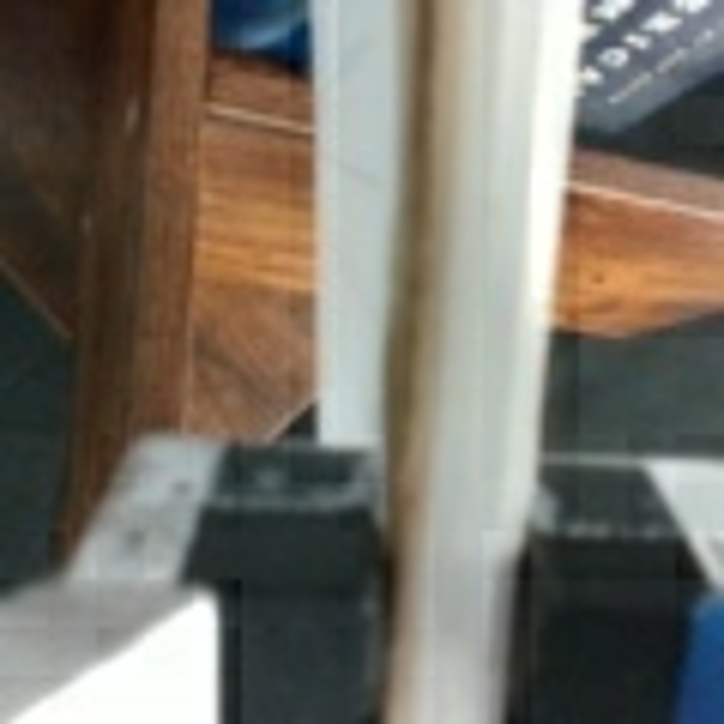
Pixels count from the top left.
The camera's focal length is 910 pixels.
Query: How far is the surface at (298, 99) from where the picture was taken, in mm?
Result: I'd say 228 millimeters.
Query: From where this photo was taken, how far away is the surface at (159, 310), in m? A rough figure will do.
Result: The depth is 0.21 meters.
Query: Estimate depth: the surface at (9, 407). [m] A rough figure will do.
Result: The camera is 0.60 meters from the surface at (9, 407).
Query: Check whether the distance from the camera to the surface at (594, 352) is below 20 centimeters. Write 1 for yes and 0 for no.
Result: 0
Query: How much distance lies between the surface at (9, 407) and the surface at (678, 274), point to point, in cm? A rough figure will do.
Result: 44 centimeters
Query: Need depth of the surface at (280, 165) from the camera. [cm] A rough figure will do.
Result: Close to 25 centimeters.
